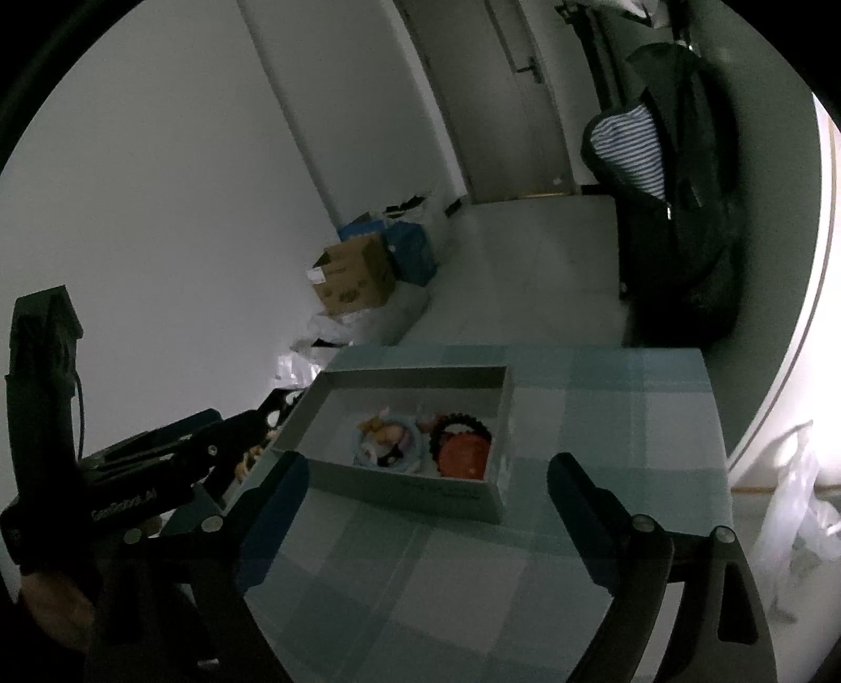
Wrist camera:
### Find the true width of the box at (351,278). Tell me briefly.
Close to 29.2cm.

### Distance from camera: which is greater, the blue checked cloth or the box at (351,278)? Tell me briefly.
the box

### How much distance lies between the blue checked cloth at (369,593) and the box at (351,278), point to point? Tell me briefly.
Estimated: 103.0cm.

